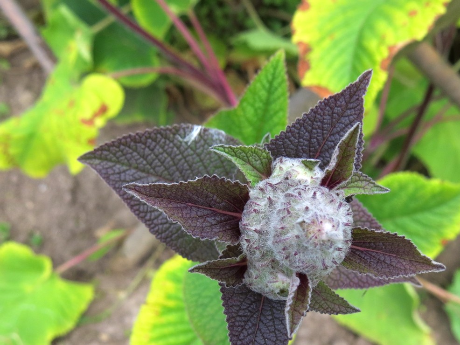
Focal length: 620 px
Planning a pinch grasp: is the purple leaf at (165,168) narrower than the 100 mm finger gap? Reply YES or NO.
=> YES
Give me the range from the camera to the fuzzy flower bud. Use mm.
=> Around 206 mm.
In this image, is the fuzzy flower bud narrower than 78 mm? Reply YES or NO.
=> YES
Is the purple leaf at (165,168) nearer to the camera than the green leaf at (184,338), or the other way round?
=> The purple leaf sits closer.
